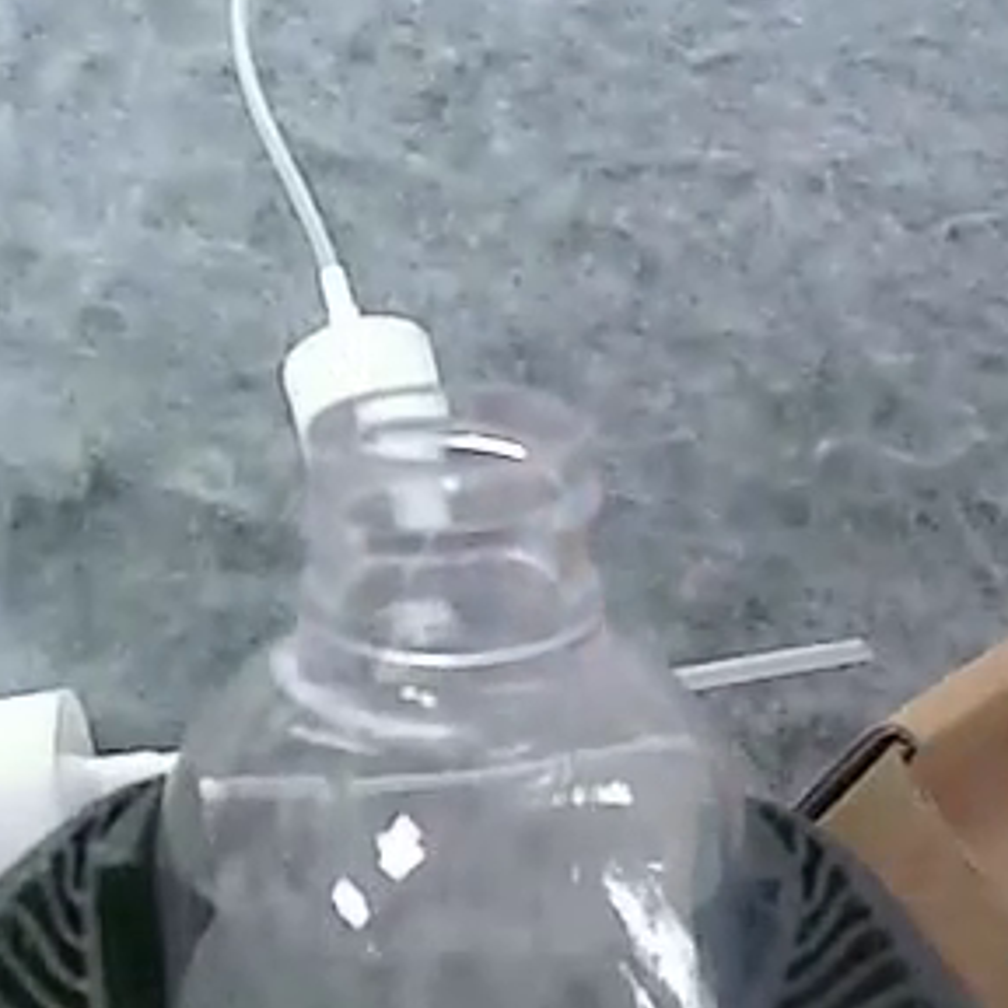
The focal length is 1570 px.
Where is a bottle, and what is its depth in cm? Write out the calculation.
Location: (449, 820)
Edge pixels: (162, 881), (736, 881)
Size in pixels = 736 - 162 = 574 px
Physical size ≈ 4.5 cm
Distance = focal length · physical size / size in pixels = 1570 · 4.5 / 574 = 12.3 cm
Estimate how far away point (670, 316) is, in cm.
34.6
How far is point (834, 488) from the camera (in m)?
0.334
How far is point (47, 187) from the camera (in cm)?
30.6
